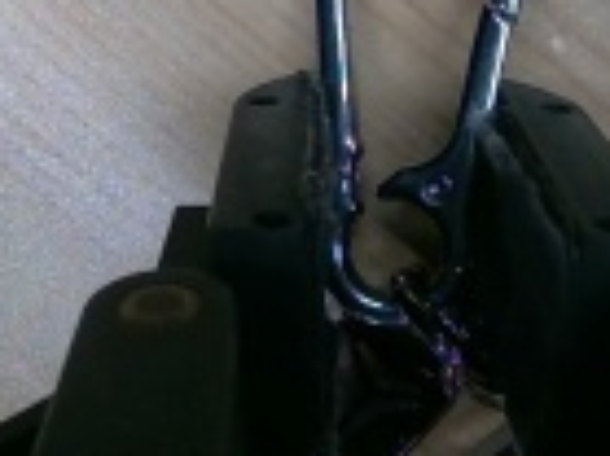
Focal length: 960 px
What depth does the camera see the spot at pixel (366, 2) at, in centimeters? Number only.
10.5
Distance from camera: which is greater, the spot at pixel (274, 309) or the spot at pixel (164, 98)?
spot at pixel (164, 98)
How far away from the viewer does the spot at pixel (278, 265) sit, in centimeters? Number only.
7.3
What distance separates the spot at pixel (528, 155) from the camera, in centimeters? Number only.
8.2
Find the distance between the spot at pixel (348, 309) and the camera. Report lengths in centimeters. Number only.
9.5
